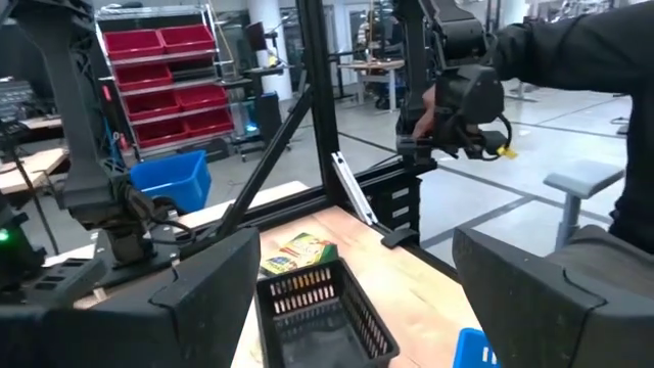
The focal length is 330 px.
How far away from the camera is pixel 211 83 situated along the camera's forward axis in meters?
3.72

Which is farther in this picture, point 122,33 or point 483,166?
point 122,33

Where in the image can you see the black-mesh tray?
(319, 311)

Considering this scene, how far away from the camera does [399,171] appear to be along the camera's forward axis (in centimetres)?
74.9

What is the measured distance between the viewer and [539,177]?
8.751ft

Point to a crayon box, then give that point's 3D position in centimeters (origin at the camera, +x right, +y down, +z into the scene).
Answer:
(298, 251), at (-4.5, 9.3, 47.9)

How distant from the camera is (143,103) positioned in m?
3.64

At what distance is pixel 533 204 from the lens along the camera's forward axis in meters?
2.27

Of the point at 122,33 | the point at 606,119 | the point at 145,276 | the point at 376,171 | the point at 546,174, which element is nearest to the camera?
the point at 145,276

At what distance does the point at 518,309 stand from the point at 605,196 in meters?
2.69

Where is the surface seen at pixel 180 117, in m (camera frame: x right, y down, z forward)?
(-1.695, -0.796, 3.739)

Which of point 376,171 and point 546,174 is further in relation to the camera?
point 546,174

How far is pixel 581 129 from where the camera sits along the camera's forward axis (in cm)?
352.1

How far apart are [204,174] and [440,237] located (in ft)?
4.80

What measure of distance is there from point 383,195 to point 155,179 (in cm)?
155.2

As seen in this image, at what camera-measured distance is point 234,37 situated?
3.80 meters

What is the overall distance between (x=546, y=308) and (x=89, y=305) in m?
0.57

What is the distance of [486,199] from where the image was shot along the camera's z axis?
243.5 centimetres

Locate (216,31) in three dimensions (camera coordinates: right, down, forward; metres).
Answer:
(-1.290, -1.771, 3.734)
